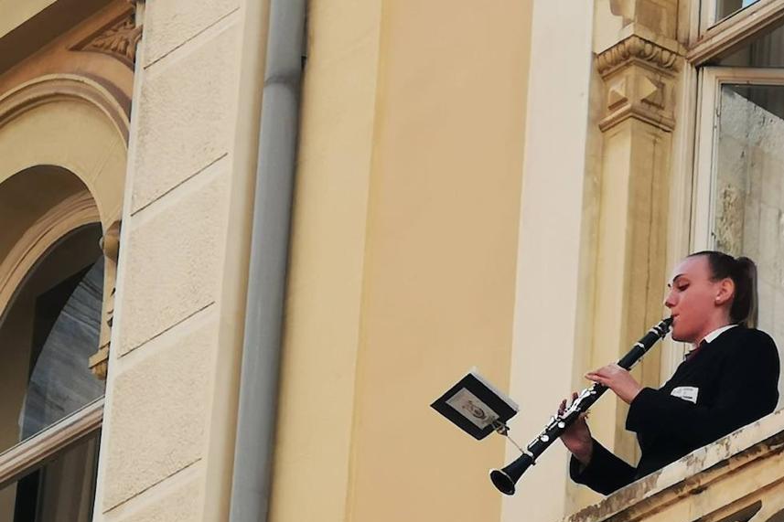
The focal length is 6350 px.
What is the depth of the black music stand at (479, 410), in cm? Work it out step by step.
Opposite edges: (450, 387), (507, 430)
Physical span ≈ 17.5 cm
Span in pixels = √((507 − 450)² + (430 − 387)²) = 71 px
Depth = focal length × physical span ÷ span in pixels = 6350 × 17.5 ÷ 71 = 1565.1 cm
